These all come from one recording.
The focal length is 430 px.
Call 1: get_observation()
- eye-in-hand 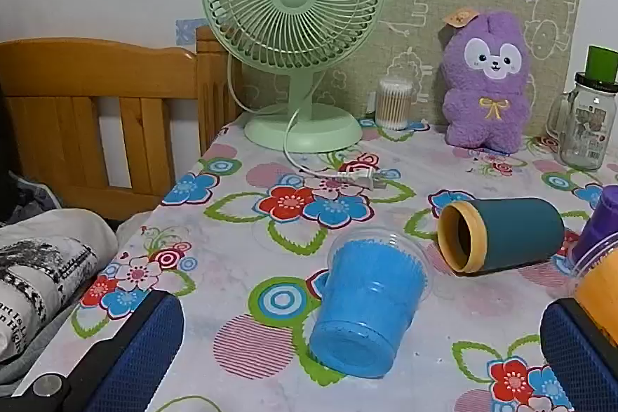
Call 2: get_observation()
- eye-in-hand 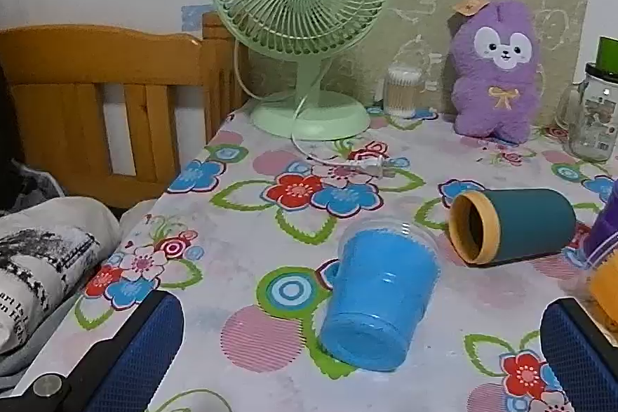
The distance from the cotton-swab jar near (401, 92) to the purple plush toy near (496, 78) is 0.150 m.
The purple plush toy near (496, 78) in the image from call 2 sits 0.588 m from the camera.
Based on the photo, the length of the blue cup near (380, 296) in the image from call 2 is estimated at 0.096 m.
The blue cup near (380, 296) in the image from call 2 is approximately 0.060 m in width.
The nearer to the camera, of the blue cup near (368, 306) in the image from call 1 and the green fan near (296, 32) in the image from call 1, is the blue cup.
